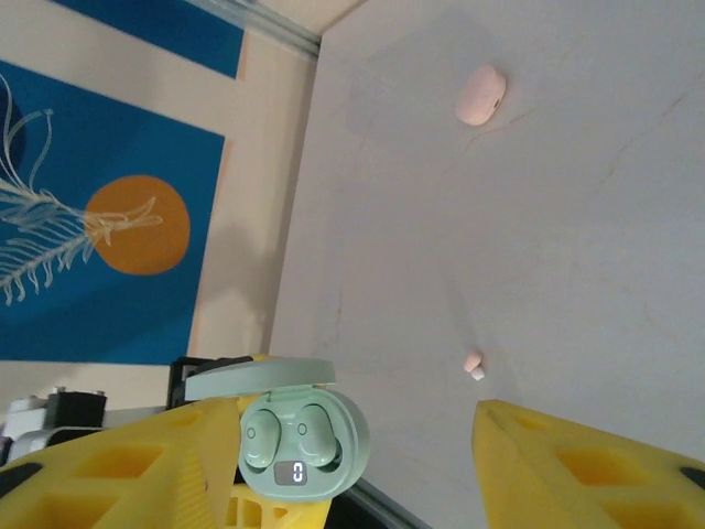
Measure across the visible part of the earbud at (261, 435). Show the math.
Real size ~ 2.2 cm
Opposite edges: (261, 410), (261, 467)
Size in pixels = 467 - 410 = 57 px
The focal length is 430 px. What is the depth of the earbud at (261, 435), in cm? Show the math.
Depth = focal length * real size / size in pixels = 430 * 2.2 / 57 = 16.6 cm
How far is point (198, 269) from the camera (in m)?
0.759
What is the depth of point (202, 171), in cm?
75.9
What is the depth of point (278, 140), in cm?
84.4
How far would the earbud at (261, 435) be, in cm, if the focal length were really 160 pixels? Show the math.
Depth = focal length * real size / size in pixels = 160 * 2.2 / 57 = 6.2 cm
